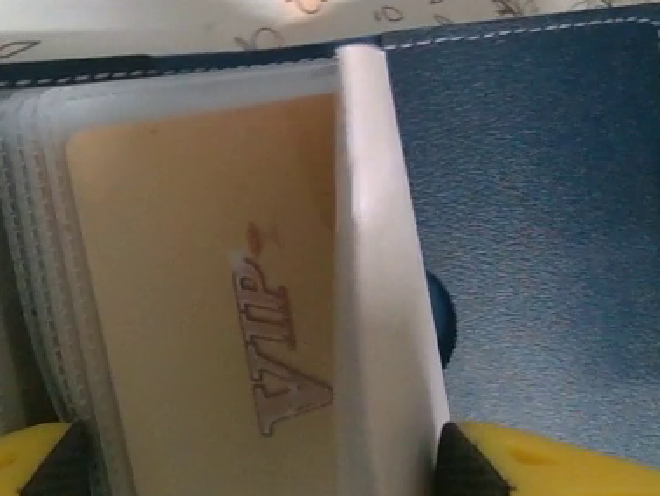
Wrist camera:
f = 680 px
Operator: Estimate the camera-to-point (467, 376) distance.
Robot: 5 inches
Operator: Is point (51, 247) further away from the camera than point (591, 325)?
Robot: No
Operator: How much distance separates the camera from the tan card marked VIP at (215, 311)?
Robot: 4 inches
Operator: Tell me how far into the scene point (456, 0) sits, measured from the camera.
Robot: 6 inches
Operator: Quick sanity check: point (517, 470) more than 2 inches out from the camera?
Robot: Yes
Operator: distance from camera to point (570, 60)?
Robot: 5 inches
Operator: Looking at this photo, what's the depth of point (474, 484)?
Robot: 3 inches
